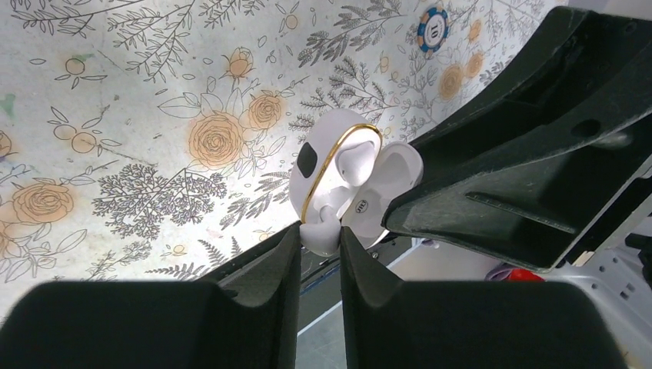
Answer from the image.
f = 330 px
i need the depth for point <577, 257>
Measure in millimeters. Maybe 144mm.
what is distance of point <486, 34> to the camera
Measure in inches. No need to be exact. That's 14in.
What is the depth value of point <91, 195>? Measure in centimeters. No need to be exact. The camera is 20cm from point <91, 195>.
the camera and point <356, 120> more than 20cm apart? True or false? false
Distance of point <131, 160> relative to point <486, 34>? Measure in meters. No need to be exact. approx 0.37m
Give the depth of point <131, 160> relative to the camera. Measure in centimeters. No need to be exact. It's about 21cm away.
